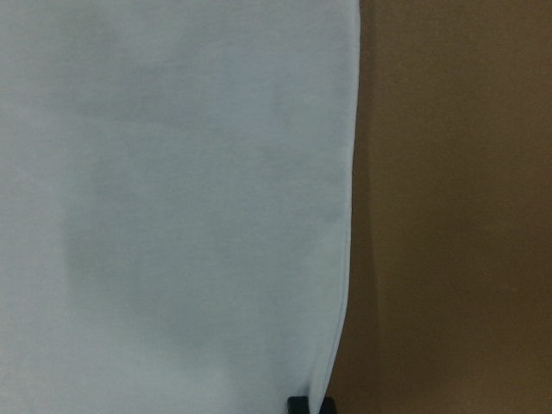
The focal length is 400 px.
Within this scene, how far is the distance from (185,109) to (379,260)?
91 millimetres

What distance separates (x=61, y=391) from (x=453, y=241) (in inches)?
6.40

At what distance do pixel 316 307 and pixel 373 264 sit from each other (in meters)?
0.027

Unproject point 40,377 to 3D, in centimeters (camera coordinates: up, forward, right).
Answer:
(-6.8, 15.7, -9.4)

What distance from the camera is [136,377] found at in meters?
0.155

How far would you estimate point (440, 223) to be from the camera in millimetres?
148

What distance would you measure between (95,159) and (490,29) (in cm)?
15.2

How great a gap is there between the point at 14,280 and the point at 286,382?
0.112 m

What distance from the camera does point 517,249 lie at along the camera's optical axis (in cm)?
14.7

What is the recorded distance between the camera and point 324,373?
15.3 cm

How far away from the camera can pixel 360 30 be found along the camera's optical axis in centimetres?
14.5

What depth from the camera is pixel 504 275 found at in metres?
0.148

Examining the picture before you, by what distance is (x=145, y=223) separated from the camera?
0.493 ft

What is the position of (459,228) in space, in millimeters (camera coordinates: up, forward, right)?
(-9, 147, 67)

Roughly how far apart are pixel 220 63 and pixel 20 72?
75 mm

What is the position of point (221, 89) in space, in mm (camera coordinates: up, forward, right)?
(43, 146, -20)

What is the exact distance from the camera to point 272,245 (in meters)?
0.150

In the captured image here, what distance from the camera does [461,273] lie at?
148 mm
